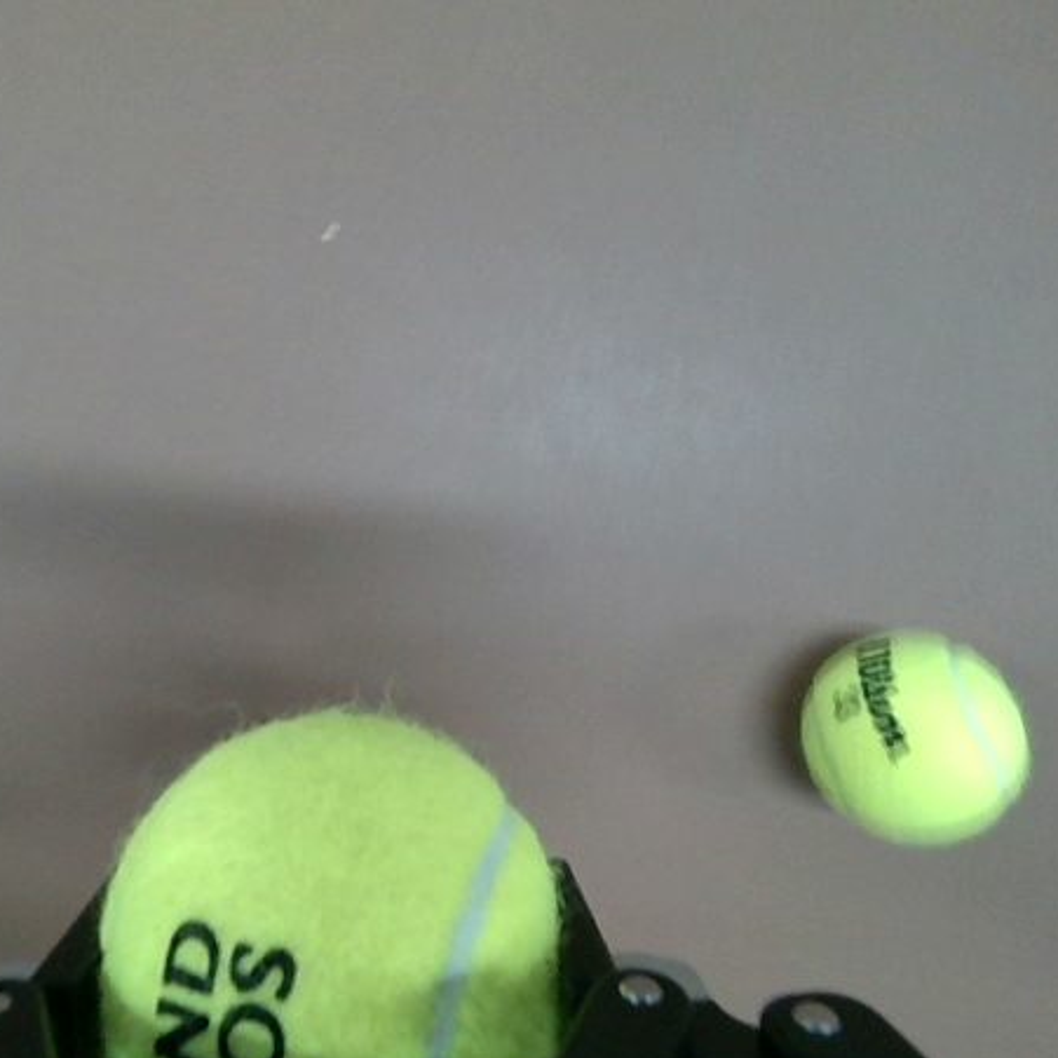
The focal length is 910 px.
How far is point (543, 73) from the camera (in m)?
0.320
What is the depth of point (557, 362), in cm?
33.0
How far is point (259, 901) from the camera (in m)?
0.108
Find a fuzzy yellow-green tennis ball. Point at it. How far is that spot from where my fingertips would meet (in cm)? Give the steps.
Where the fingertips would meet: pixel (342, 897), depth: about 16.4 cm
Fuzzy yellow-green tennis ball: pixel (331, 916), depth: about 10.7 cm
Forward = object depth - fingertip depth = 10.7 - 16.4 = -5.7 cm
Right of the fingertips: about 0.3 cm
Down from the fingertips: about -1.9 cm
Distance = sqrt(forward^2 + right^2 + down^2) = sqrt((-5.7)^2 + 0.3^2 + (-1.9)^2) = 6.0 cm
